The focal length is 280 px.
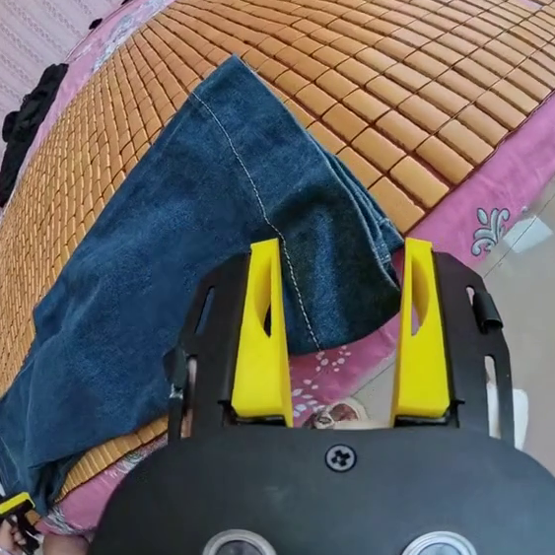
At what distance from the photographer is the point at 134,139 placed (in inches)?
12.96

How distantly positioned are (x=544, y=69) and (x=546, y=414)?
79.6 centimetres

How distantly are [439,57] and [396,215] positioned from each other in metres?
0.170

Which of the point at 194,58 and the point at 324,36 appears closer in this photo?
the point at 324,36

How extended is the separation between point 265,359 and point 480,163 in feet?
0.613

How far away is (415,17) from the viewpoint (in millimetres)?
187

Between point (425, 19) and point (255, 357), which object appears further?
point (425, 19)

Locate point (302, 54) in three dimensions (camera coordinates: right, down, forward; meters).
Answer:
(0.014, -0.233, 0.233)

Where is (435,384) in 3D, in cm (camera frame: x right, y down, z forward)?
(3.8, 2.8, 5.9)

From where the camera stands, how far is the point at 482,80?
148mm

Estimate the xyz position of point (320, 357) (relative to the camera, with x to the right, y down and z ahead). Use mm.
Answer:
(29, 58, 195)

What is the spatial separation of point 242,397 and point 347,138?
0.195 m

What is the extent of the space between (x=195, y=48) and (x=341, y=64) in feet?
0.895

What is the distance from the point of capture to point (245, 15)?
30.7cm

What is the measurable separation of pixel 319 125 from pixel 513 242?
2.278 ft

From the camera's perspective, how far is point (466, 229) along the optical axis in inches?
6.42

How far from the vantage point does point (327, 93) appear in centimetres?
20.9

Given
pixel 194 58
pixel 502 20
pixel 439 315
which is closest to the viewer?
pixel 439 315

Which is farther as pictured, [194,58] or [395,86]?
[194,58]

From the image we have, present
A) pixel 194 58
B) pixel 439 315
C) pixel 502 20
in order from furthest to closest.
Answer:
pixel 194 58 > pixel 502 20 > pixel 439 315

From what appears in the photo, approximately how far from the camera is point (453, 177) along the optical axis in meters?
0.152

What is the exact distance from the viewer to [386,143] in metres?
0.177

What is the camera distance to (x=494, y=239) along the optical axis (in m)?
0.170
